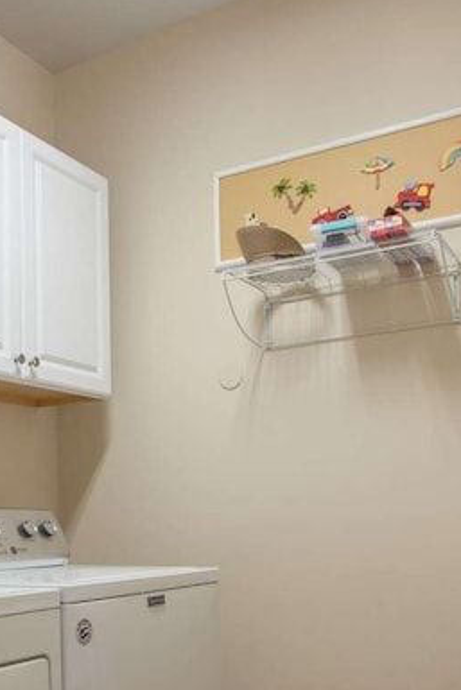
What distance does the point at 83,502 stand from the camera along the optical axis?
285 cm

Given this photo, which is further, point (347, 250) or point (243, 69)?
point (243, 69)

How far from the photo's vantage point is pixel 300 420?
2511 millimetres

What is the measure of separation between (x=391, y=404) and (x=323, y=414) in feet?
0.67

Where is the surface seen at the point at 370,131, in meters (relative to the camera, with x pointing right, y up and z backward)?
(0.39, 0.60, -2.52)

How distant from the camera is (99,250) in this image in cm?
280

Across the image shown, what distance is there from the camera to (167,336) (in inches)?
109

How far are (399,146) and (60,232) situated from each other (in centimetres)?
103

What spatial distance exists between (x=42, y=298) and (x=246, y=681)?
131 centimetres

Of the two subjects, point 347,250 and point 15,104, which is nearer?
point 347,250

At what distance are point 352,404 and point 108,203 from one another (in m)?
1.14

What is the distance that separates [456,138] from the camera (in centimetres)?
239

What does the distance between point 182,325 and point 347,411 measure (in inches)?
25.0

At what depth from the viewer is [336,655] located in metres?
2.36

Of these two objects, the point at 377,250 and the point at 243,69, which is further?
the point at 243,69

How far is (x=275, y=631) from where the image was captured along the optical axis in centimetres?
246

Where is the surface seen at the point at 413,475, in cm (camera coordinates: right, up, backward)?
(50, -37, -233)

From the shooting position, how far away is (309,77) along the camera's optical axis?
8.70 feet

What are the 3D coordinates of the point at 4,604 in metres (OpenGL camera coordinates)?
(-0.41, -0.47, -1.46)

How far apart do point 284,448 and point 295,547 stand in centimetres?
29

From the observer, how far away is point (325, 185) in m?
2.57
